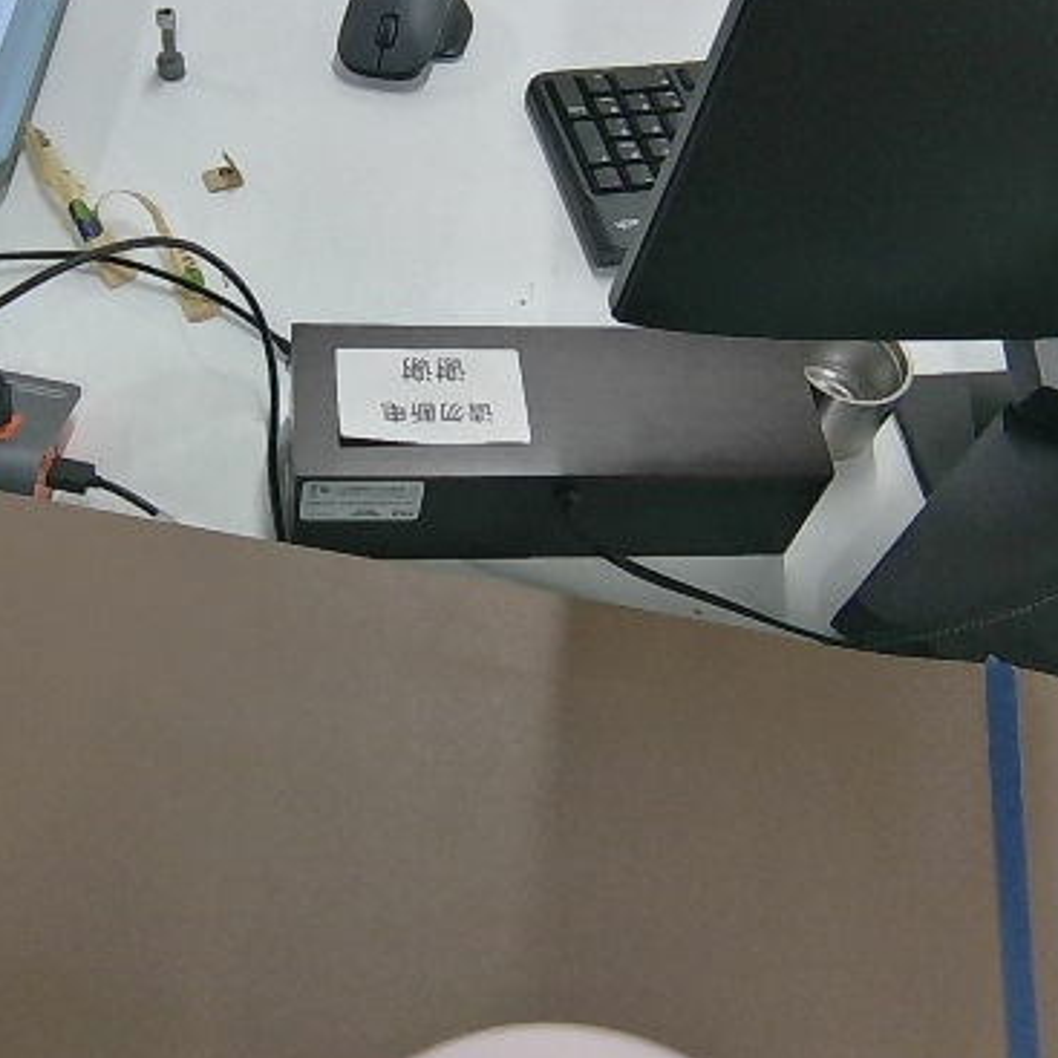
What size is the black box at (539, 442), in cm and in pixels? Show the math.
Real span ≈ 22.6 cm
Endpoints: (289, 442), (823, 442)
Span in pixels = 823 - 289 = 534 px
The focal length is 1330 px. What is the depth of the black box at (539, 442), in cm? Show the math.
Distance = focal length * real span / span in pixels = 1330 * 22.6 / 534 = 56.3 cm
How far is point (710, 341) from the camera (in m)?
0.596
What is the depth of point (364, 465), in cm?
53.8
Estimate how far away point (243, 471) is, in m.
0.609
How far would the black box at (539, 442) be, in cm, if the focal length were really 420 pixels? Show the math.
Distance = focal length * real span / span in pixels = 420 * 22.6 / 534 = 17.8 cm
